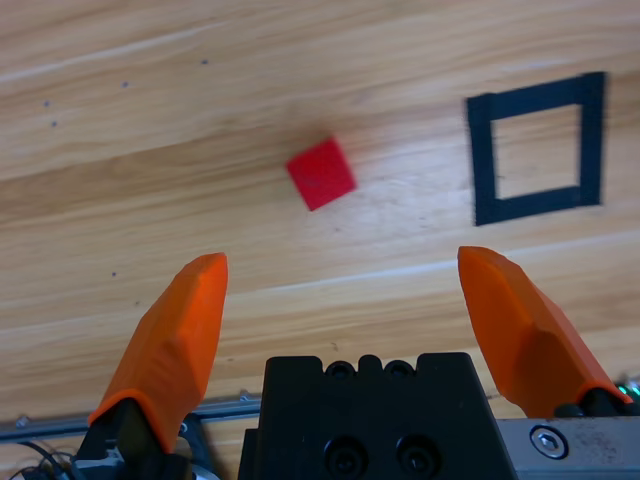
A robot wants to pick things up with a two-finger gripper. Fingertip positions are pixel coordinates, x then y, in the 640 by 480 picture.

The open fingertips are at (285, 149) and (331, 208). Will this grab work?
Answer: Yes

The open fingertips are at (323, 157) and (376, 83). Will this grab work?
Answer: No

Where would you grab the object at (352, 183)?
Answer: [[289, 187], [359, 151]]

